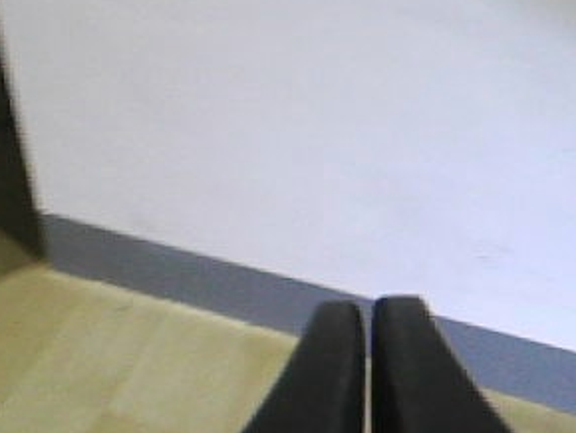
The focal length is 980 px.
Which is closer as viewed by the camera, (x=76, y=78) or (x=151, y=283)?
(x=76, y=78)

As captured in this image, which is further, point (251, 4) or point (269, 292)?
point (269, 292)

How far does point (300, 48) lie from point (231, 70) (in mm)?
99

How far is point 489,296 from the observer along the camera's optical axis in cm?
119.2

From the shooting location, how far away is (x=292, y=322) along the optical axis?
1.346m

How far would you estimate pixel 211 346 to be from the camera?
4.422 ft

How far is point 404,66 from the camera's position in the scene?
1.025 metres

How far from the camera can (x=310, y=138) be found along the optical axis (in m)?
1.140

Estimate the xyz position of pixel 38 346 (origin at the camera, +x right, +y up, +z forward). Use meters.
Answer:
(-0.332, -0.172, 1.379)

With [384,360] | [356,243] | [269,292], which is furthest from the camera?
[269,292]

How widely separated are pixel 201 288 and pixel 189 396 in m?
0.156

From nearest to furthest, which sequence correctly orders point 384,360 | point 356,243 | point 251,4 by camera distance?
point 384,360, point 251,4, point 356,243

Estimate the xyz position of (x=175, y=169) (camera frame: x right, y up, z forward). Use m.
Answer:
(-0.142, 0.060, 1.264)

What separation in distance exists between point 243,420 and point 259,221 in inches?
9.63

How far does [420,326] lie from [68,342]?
132.1 centimetres

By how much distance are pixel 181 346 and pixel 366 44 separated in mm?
532

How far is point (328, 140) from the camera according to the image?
1131 mm

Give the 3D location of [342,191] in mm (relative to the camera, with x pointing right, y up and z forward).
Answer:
(65, 29, 1174)

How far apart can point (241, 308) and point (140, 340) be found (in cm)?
14.1

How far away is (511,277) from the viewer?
45.66 inches

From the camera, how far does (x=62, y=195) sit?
1384 millimetres

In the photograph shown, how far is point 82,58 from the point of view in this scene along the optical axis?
3.945 feet

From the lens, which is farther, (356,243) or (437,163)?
(356,243)
